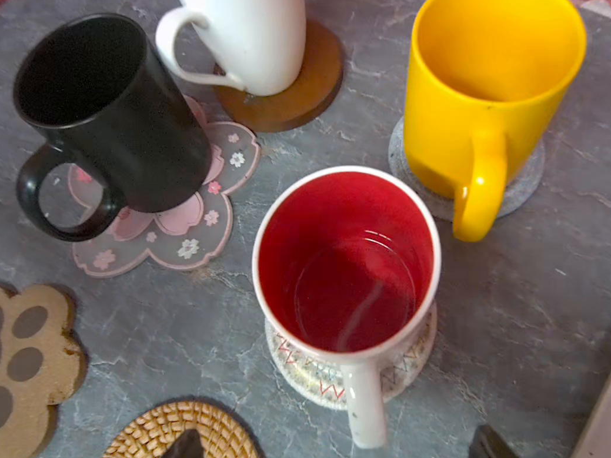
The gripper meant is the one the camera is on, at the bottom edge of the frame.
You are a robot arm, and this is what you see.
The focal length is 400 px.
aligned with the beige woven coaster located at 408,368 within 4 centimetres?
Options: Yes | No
No
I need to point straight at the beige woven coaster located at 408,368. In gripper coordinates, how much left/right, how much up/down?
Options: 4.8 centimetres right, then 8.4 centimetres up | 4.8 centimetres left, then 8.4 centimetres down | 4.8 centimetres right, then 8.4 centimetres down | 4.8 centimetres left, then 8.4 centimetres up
4.8 centimetres right, then 8.4 centimetres down
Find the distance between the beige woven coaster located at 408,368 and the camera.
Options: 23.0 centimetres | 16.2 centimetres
23.0 centimetres
